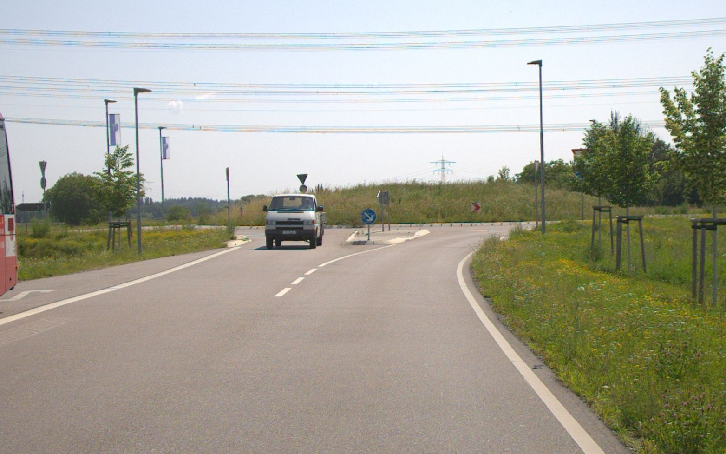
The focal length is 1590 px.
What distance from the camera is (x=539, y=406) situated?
11.8 m

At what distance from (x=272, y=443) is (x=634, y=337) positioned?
7599mm

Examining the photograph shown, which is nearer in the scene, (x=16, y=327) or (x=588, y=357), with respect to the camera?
(x=588, y=357)

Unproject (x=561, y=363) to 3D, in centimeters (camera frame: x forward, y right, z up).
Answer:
(1534, 192, -131)

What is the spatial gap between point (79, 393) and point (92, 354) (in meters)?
3.27

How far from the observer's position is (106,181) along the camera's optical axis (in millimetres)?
54389

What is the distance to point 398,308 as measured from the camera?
23344 millimetres

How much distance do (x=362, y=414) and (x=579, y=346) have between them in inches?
200

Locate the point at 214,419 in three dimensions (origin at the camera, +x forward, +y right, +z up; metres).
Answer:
(11.14, -1.04, -1.34)

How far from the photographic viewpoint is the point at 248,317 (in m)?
21.1

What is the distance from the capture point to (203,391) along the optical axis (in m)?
12.8

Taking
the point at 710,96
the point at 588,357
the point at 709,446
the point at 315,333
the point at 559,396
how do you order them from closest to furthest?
the point at 709,446, the point at 559,396, the point at 588,357, the point at 315,333, the point at 710,96

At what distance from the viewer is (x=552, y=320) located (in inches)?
749

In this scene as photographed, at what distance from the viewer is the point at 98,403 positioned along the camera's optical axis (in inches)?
474

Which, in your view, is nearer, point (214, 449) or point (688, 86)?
point (214, 449)

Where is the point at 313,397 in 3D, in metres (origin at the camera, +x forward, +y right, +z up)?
(12.43, -0.39, -1.32)

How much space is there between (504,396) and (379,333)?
20.5 feet

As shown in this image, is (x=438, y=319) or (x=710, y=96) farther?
(x=710, y=96)

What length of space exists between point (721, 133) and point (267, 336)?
1110 cm

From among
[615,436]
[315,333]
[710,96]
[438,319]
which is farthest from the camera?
[710,96]

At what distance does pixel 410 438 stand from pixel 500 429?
29.7 inches

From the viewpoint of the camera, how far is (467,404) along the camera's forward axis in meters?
11.9

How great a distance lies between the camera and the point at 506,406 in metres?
11.9
